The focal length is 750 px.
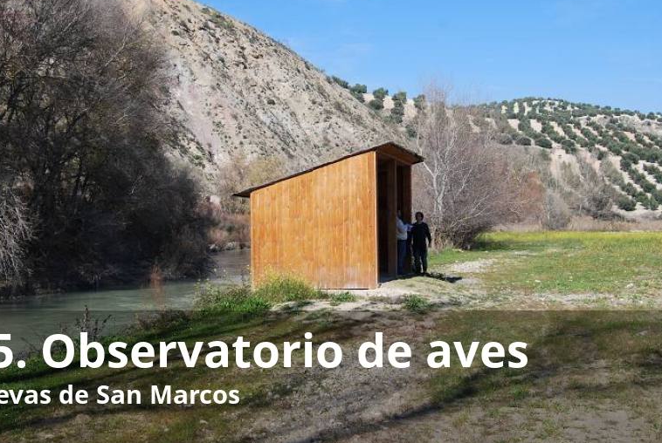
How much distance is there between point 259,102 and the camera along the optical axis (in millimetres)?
71979

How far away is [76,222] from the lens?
30.0 meters

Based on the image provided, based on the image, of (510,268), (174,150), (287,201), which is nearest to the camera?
(287,201)

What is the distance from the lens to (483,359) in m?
10.2

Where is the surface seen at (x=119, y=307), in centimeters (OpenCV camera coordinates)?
(-622, 253, 2180)

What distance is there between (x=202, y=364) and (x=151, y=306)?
10.3 m

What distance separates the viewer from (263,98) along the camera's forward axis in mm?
72921

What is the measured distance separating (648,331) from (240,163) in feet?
161

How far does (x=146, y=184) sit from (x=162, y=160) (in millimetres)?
2348

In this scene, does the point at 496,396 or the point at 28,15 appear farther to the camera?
the point at 28,15

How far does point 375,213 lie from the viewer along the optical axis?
681 inches

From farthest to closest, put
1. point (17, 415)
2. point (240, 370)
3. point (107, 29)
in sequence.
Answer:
1. point (107, 29)
2. point (240, 370)
3. point (17, 415)

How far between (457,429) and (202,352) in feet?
17.3

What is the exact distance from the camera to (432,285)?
61.2 ft

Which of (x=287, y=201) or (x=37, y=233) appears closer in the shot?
(x=287, y=201)

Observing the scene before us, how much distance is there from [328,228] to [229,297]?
9.92 feet

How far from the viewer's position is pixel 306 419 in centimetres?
773

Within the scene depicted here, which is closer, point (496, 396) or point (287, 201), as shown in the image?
point (496, 396)

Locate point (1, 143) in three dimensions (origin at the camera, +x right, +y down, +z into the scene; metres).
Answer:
(-11.17, -2.65, 25.10)

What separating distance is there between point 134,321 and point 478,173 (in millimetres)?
22333

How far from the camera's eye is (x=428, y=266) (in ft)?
85.9

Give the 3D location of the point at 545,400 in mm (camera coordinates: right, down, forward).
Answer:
(2326, 1947, 8118)

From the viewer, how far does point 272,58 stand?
261 ft
